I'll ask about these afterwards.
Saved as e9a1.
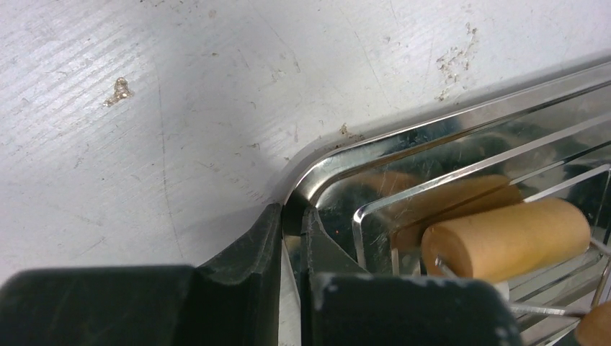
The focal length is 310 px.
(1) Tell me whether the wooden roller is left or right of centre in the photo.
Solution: Right
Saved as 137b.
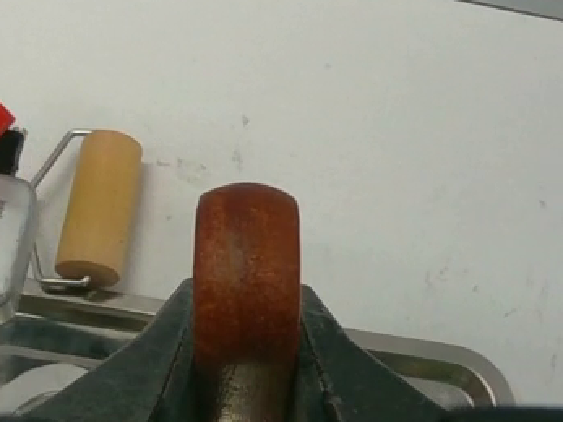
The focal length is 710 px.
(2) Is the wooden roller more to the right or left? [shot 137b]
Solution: Left
